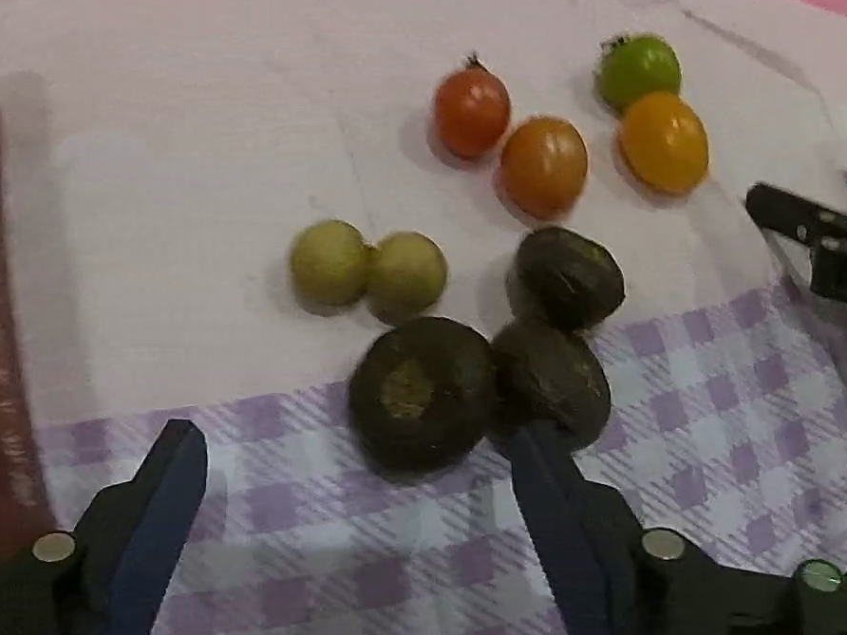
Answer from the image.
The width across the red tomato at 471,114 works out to 32 mm.
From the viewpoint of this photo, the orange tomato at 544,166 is 183 mm away.
